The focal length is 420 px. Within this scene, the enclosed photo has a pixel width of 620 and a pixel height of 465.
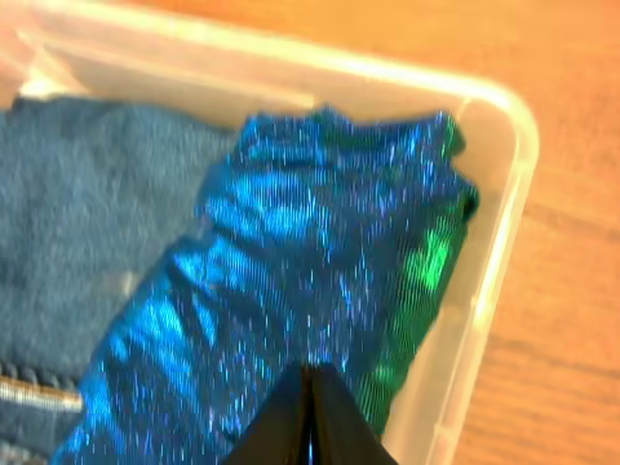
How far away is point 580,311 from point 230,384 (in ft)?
0.784

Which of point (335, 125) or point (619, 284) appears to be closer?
point (335, 125)

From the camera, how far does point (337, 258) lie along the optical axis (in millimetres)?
187

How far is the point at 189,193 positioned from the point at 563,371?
0.276 meters

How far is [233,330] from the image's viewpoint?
0.191 m

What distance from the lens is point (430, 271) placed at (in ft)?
0.611

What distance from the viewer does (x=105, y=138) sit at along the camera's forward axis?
0.902 feet

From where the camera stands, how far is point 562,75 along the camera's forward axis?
298mm

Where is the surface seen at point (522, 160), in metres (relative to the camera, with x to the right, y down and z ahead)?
(0.084, -0.028, 0.166)

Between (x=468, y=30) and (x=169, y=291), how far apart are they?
0.280 m

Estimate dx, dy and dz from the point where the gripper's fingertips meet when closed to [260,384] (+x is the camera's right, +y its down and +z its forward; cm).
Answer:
(-2.1, 3.2, 8.9)

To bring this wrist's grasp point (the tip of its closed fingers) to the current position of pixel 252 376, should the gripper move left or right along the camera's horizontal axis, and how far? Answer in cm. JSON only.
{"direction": "left", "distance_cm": 2.5}

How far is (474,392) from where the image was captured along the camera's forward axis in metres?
0.286

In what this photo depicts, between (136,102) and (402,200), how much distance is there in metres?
0.203

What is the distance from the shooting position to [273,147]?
0.219 m

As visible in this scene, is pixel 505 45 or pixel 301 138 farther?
pixel 505 45

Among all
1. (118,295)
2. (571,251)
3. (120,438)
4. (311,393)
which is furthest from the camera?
(571,251)

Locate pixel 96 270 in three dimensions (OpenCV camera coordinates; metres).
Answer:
(-0.135, 0.024, 0.264)

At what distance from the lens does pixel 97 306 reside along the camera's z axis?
0.261 meters

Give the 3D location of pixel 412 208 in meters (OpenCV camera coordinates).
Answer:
(0.045, -0.011, 0.185)

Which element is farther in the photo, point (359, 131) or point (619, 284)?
point (619, 284)

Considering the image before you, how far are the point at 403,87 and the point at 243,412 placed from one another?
0.524 feet

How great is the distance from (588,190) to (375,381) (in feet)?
0.712

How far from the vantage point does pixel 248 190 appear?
0.206 metres

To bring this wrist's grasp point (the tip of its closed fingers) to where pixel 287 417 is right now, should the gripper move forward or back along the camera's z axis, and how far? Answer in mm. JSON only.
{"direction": "back", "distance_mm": 29}

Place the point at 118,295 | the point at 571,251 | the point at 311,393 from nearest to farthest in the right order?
the point at 311,393
the point at 118,295
the point at 571,251

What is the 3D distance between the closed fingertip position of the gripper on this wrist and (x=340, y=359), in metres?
0.089
